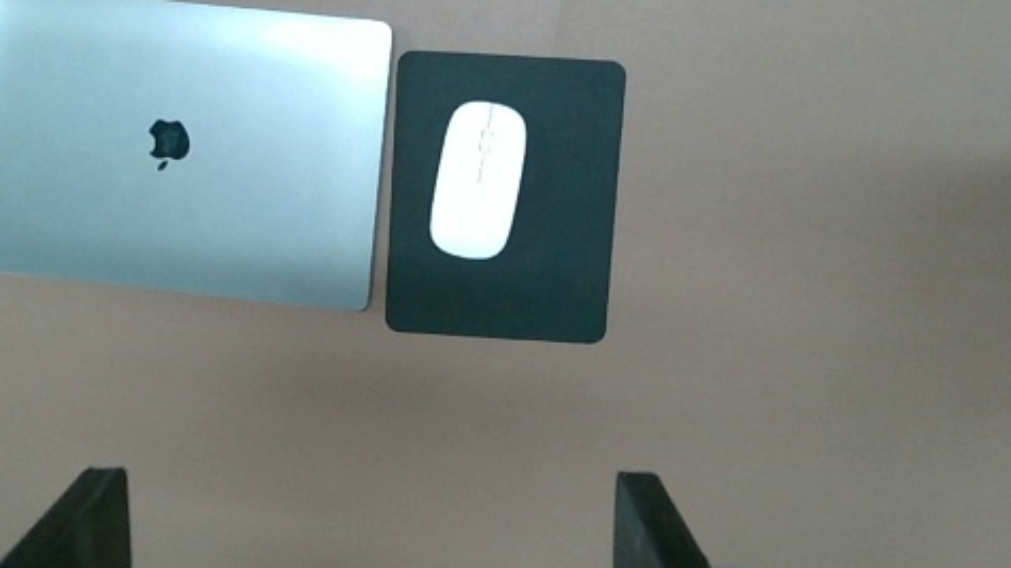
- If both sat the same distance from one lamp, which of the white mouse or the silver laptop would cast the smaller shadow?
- the white mouse
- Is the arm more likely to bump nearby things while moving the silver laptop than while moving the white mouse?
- yes
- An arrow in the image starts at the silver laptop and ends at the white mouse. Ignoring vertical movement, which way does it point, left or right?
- right
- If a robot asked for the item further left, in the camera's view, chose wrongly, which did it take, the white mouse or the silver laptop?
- the white mouse
